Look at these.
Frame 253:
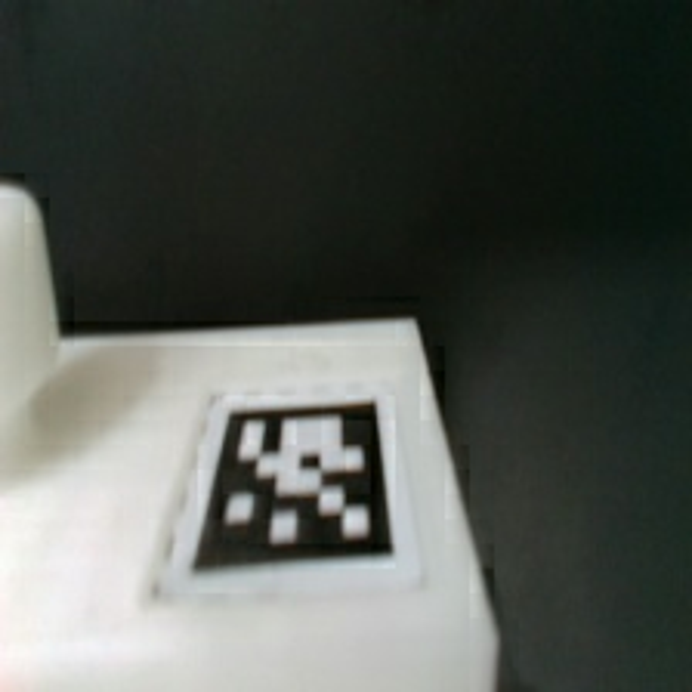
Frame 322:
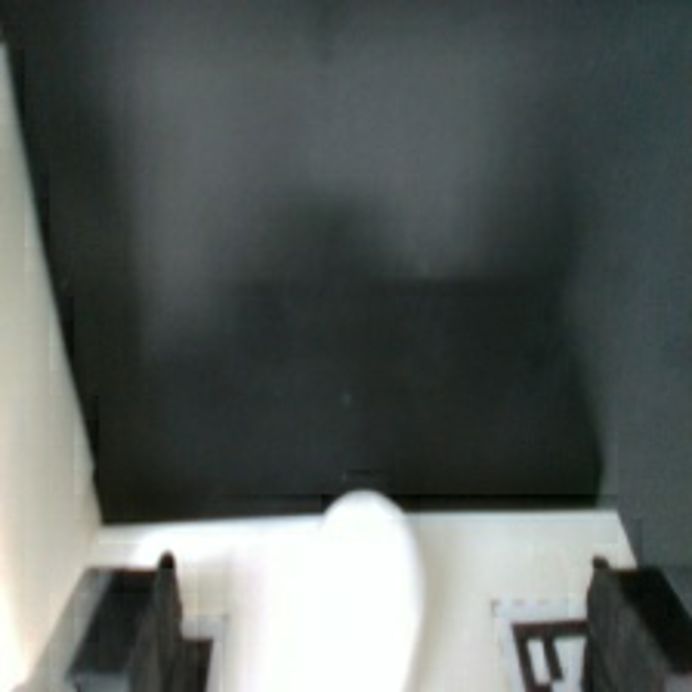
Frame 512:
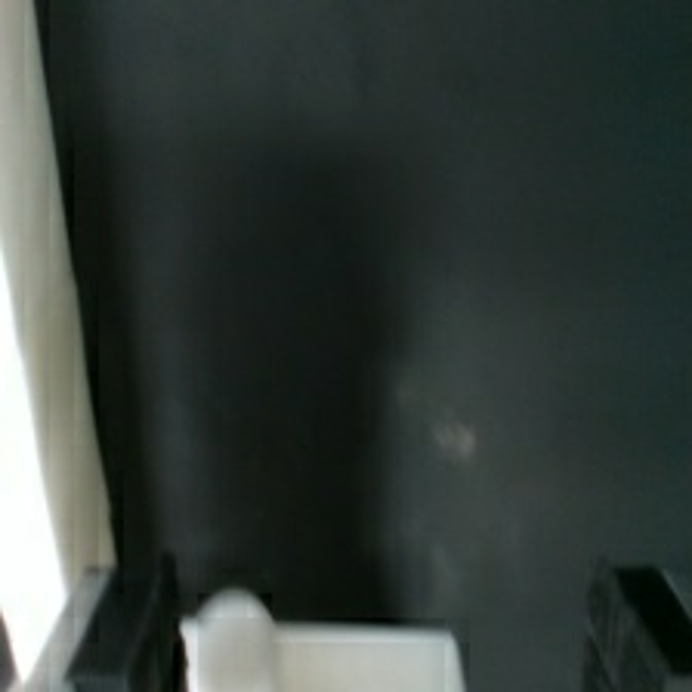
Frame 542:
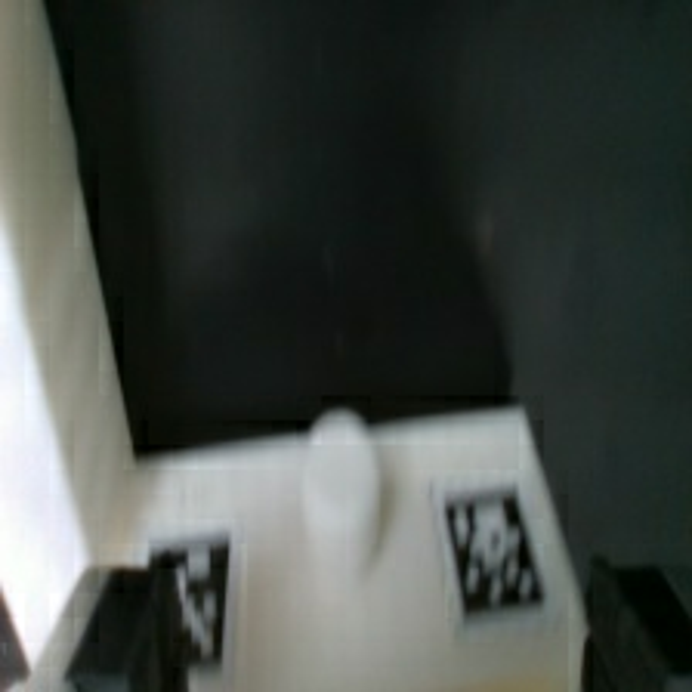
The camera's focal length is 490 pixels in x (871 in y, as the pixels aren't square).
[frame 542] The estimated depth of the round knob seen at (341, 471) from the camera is 10.9 centimetres.
